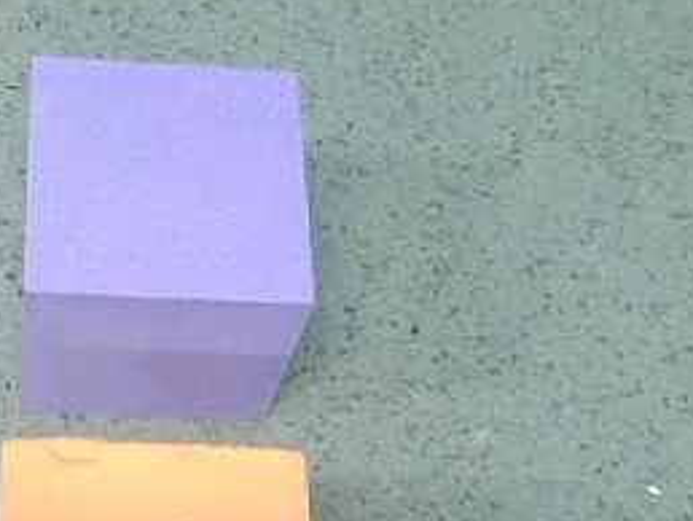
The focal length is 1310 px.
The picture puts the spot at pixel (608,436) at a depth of 13.6 inches.
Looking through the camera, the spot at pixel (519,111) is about 15.6 inches away.
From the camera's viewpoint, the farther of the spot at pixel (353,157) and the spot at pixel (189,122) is the spot at pixel (353,157).
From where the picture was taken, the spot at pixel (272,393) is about 12.3 inches away.
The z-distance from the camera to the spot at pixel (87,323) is 10.8 inches.
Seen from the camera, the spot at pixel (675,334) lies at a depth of 14.4 inches.
